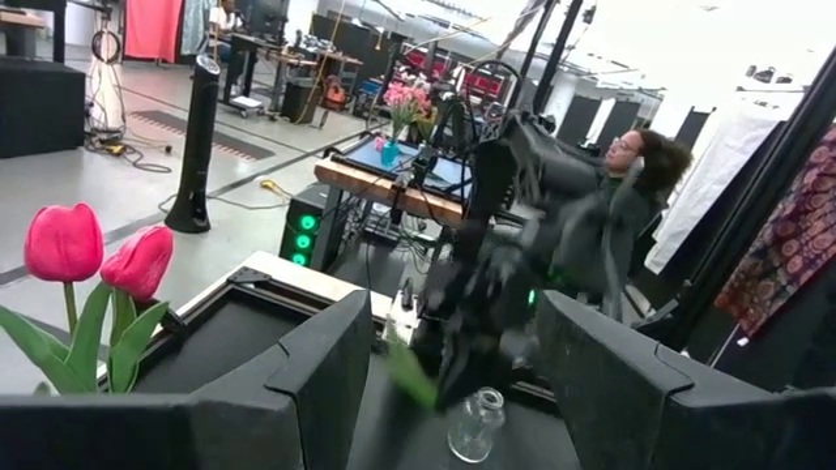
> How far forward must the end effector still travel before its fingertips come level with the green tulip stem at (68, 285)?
about 0.131 m
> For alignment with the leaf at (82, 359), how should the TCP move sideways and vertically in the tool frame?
left: 0.209 m; down: 0.095 m
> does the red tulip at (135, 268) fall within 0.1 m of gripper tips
nope
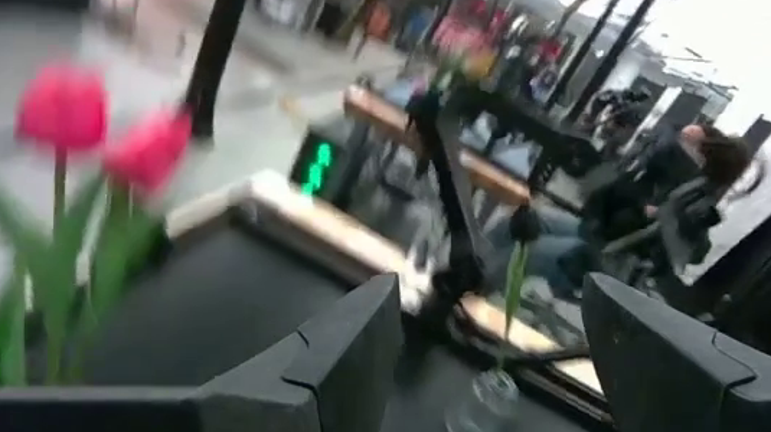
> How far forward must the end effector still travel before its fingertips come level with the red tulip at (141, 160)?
about 0.131 m
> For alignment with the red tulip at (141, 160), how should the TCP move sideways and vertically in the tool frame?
left: 0.167 m; up: 0.002 m
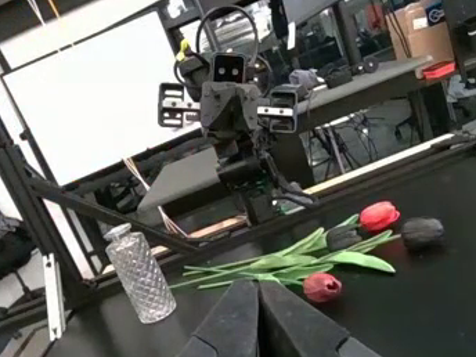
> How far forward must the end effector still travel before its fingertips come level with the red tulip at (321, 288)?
about 0.315 m
